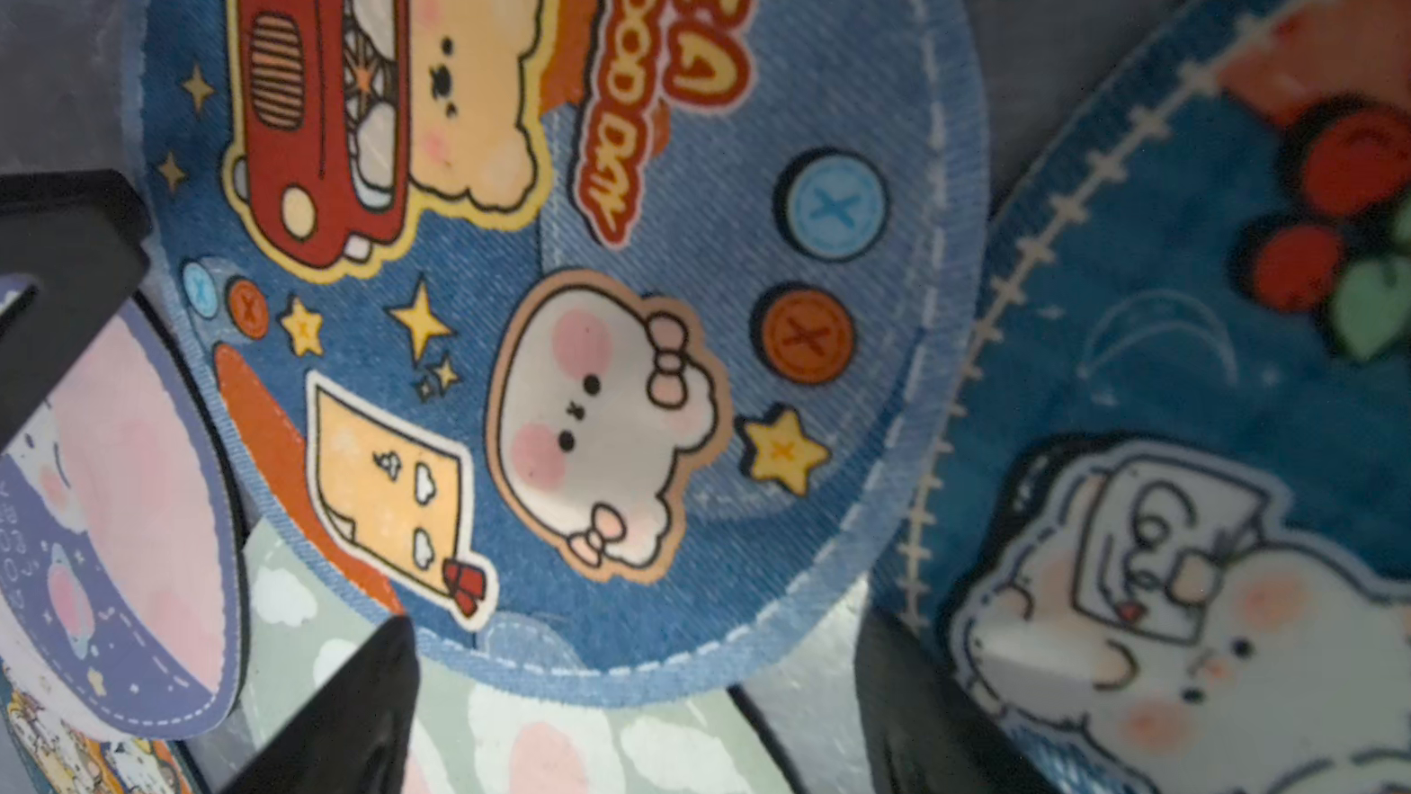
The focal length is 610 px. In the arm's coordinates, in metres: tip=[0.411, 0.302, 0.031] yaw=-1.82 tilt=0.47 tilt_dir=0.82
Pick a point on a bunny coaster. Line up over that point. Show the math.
Bunny coaster: pixel (556, 120)
Going straight down, the gripper lands at: (666, 601)
Offset right in the picture ≈ -0.019 m
Offset up in the picture ≈ 0.077 m
Picture right, in the arm's axes = (cos(yaw), sin(yaw)) = (cos(-1.82), sin(-1.82)) = (-0.247, -0.969)
Picture up, in the arm's axes = (-sin(yaw), cos(yaw)) = (0.969, -0.247)
Move = offset right * picture right + offset up * picture up = -0.019 * (-0.247, -0.969) + 0.077 * (0.969, -0.247) = (0.079, -0.001) m
Target = tip + move = (0.411, 0.302) + (0.079, -0.001) = (0.490, 0.301) m
Length of the move = sqrt(0.079^2 + (-0.001)^2) = 0.079 m
Lined up already (within 0.02 m)? 0.079 >= 0.02, so no
